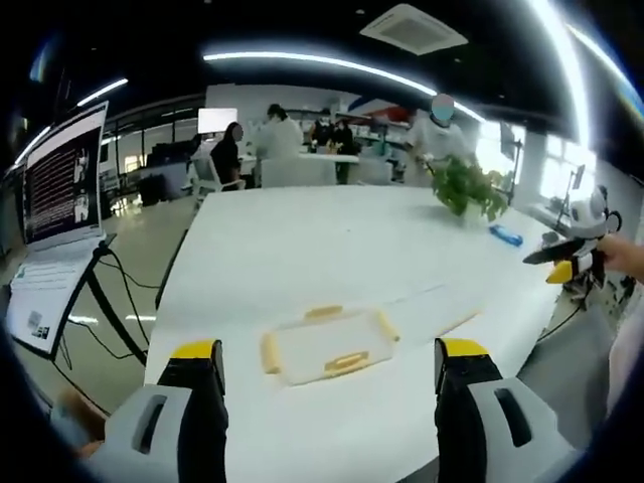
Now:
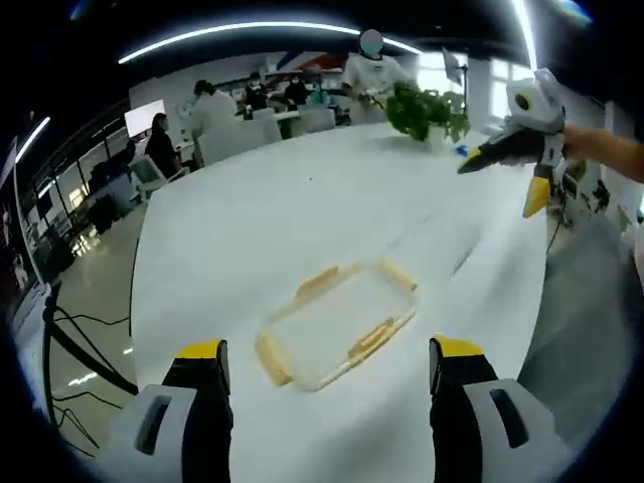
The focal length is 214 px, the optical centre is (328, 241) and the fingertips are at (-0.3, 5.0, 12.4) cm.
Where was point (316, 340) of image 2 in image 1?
[307, 351]
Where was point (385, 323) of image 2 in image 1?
[361, 353]
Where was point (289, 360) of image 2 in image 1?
[282, 359]
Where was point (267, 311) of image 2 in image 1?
[274, 321]
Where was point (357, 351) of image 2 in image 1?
[332, 367]
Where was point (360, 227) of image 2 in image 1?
[373, 281]
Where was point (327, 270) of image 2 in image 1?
[333, 305]
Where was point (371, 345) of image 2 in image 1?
[345, 367]
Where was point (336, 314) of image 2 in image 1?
[328, 339]
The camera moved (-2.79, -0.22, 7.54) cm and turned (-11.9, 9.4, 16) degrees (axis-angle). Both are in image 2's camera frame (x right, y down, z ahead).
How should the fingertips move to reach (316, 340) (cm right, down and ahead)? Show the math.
Match in image 1: (307, 351)
Lens distortion: too large to triangulate
Depth by eye ≈ 21.8 cm
Right of the camera ≈ -1.3 cm
Down from the camera ≈ 10.9 cm
Offset = (right, down, depth) − fingertips = (-1.3, 10.9, 21.8) − (-0.3, 5.0, 12.4) = (-1.0, 5.9, 9.4) cm
Would the fingertips close on that exact spot? no
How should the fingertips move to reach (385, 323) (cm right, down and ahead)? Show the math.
Match in image 1: (361, 353)
Lens distortion: too large to triangulate
Depth by eye ≈ 19.7 cm
Right of the camera ≈ 5.7 cm
Down from the camera ≈ 8.2 cm
Offset = (right, down, depth) − fingertips = (5.7, 8.2, 19.7) − (-0.3, 5.0, 12.4) = (6.0, 3.2, 7.3) cm
Would the fingertips close on that exact spot? no
